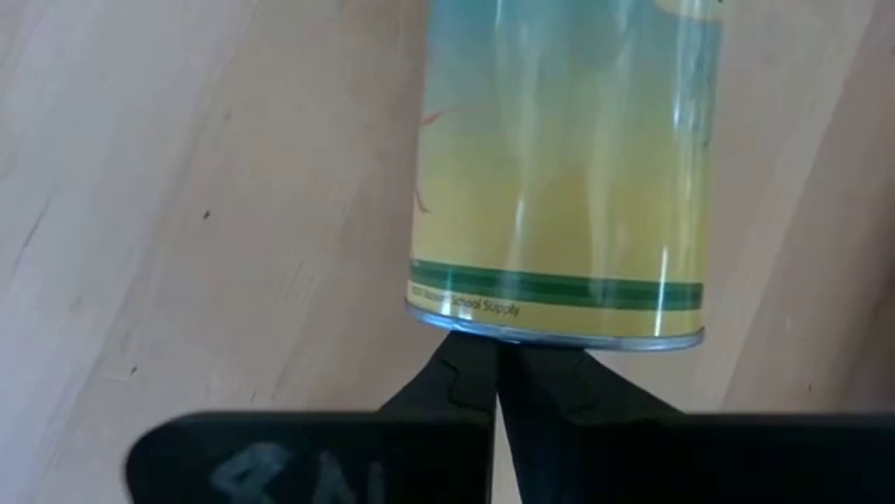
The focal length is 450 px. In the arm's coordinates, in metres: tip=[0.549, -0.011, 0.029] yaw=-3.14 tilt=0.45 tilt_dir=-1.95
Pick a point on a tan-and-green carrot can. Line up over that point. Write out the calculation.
Tan-and-green carrot can: at (561, 216)
Going straight down, the gripper lands at: (463, 314)
Error right in the picture: about 0.005 m
Error up in the picture: about 0.023 m
Picture right, in the arm's axes = (cos(yaw), sin(yaw)) = (cos(-3.14), sin(-3.14)) = (-1.000, -0.002)
Picture up, in the arm's axes = (-sin(yaw), cos(yaw)) = (0.002, -1.000)
Move = error right * picture right + error up * picture up = 0.005 * (-1.000, -0.002) + 0.023 * (0.002, -1.000) = (-0.005, -0.023) m
Goal = tip + move = (0.549, -0.011) + (-0.005, -0.023) = (0.544, -0.034) m
Length of the move = sqrt((-0.005)^2 + (-0.023)^2) = 0.024 m
Already lined up (within 0.02 m)? 0.024 >= 0.02, so no
